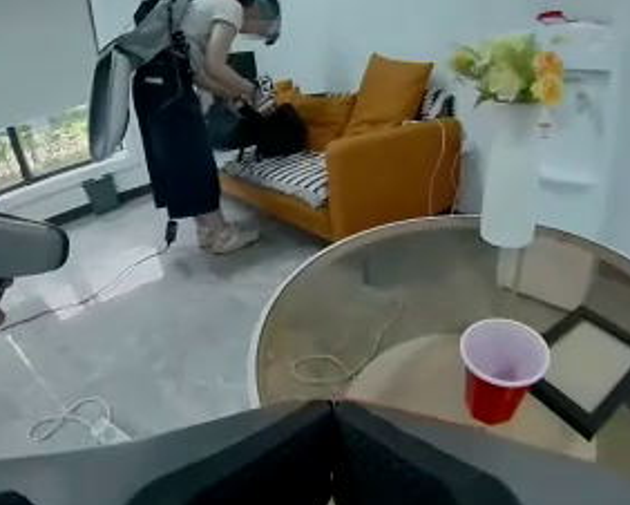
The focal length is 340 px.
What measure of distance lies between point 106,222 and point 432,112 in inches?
93.94

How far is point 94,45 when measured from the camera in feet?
7.909

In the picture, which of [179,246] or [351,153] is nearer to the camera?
[351,153]

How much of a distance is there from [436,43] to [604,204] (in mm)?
934

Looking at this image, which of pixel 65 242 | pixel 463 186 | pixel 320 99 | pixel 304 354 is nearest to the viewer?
pixel 65 242

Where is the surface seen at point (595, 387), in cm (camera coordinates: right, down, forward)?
(26.7, 13.4, 25.7)

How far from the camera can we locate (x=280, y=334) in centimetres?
46.3

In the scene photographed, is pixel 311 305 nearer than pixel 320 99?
Yes

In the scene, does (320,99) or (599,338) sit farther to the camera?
(320,99)

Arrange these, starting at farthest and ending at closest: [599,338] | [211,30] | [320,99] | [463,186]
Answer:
1. [320,99]
2. [463,186]
3. [211,30]
4. [599,338]

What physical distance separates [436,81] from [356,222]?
2.471 ft

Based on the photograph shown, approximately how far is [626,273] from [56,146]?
11.952ft

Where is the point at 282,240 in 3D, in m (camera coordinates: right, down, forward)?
(-0.161, -0.061, 1.676)

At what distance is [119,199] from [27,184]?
2.750ft

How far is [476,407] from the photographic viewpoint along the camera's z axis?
270 millimetres

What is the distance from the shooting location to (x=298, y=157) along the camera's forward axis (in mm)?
1606

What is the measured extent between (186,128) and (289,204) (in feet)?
1.682

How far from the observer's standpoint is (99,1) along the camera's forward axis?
2222 mm

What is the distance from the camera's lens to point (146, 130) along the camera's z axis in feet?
4.117

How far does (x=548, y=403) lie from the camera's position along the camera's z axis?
0.265m

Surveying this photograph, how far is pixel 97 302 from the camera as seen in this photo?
140.2cm

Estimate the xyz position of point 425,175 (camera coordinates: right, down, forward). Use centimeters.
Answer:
(42.3, -29.5, 124.0)

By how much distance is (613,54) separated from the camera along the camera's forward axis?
0.559 m
